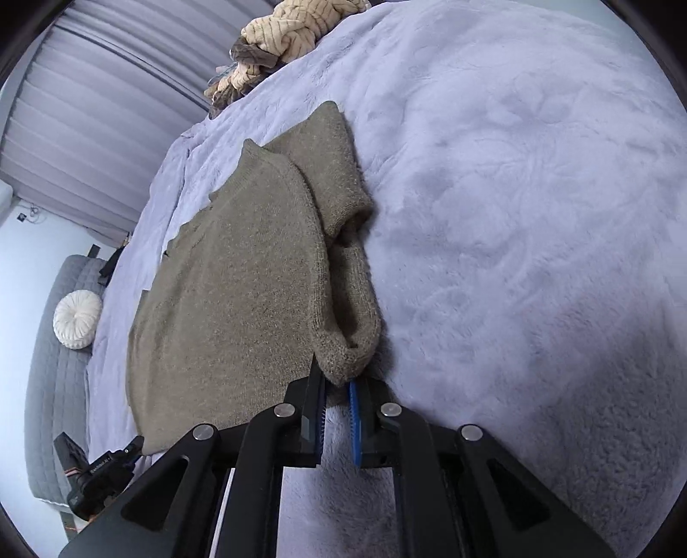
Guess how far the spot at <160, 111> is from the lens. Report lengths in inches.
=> 43.7 in
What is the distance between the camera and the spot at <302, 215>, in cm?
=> 14.6 cm
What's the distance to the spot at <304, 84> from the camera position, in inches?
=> 10.1 in
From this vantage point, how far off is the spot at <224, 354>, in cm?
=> 16.3 cm
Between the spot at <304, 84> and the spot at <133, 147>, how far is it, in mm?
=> 1805 mm
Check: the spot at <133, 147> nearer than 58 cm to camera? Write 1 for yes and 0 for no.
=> 0
